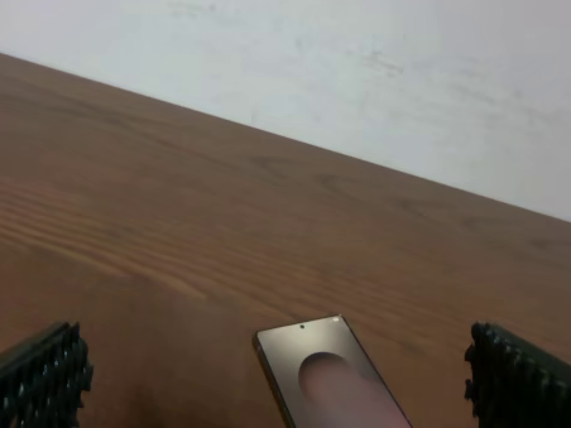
Question: left or right for the phone
Answer: right

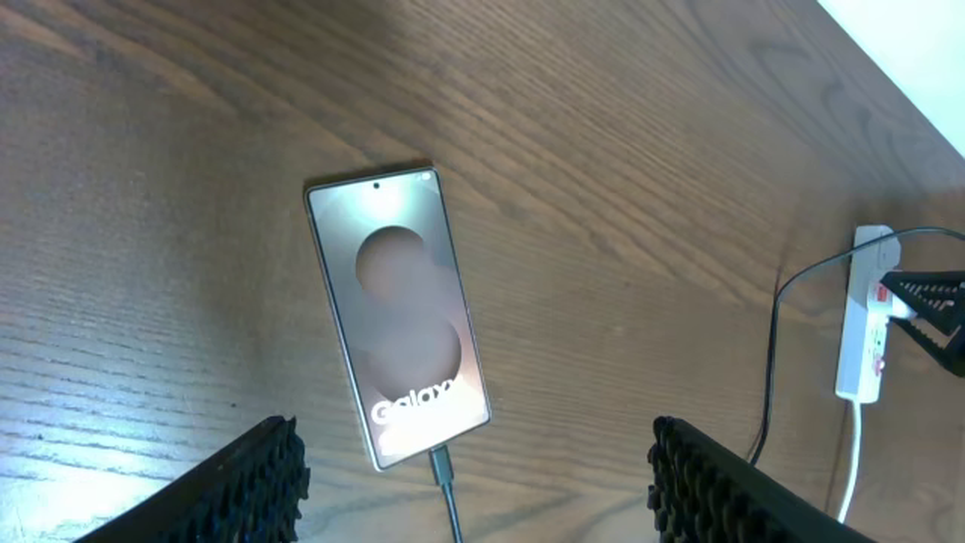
Question: left or right for the phone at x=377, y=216
Answer: left

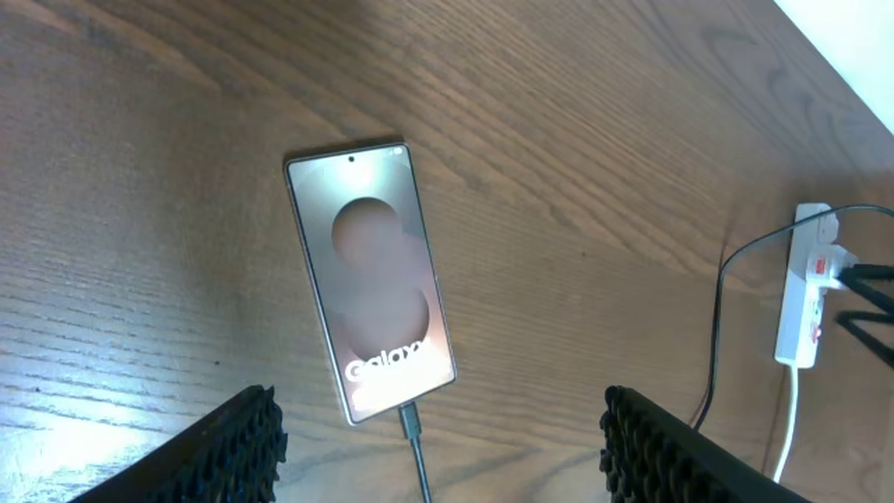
Question: left or right for the phone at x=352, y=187
Answer: left

